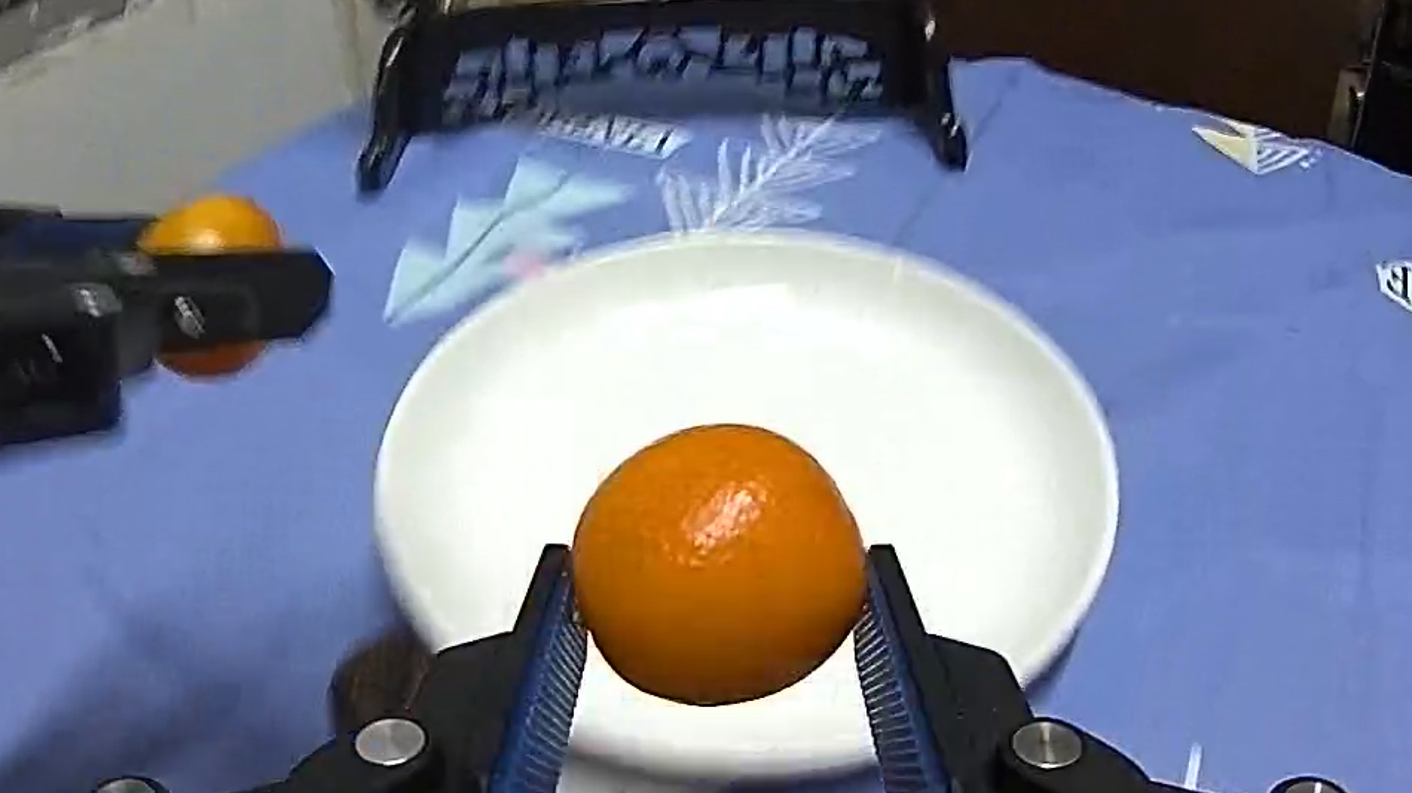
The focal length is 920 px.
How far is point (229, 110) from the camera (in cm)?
131.7
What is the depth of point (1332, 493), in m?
0.309
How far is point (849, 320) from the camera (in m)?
0.396
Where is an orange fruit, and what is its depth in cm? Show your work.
Position in the image: (720, 551)
Endpoints: (592, 635), (841, 497)
Size in the image = √((841 - 592)² + (635 - 497)²) = 285 px
True size ≈ 3.2 cm
Depth = focal length · true size / size in the image = 920 · 3.2 / 285 = 10.3 cm
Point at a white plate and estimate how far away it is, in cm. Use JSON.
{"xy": [968, 452], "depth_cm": 33.6}
